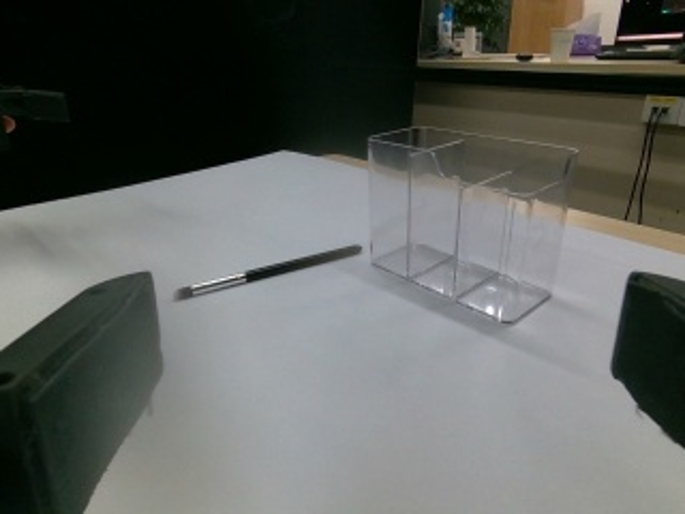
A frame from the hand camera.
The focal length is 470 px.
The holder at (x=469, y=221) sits 28 centimetres from the camera.
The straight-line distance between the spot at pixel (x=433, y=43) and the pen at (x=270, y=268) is 197 centimetres.
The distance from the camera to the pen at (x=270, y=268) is 36 centimetres.
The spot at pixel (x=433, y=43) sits 203 centimetres from the camera.
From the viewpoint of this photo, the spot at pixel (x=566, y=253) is 37 centimetres away.
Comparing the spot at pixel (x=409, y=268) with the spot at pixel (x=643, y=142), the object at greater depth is the spot at pixel (x=643, y=142).
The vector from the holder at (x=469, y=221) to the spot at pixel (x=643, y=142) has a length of 132 centimetres.
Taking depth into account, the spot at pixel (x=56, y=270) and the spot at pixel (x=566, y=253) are 41 centimetres apart.
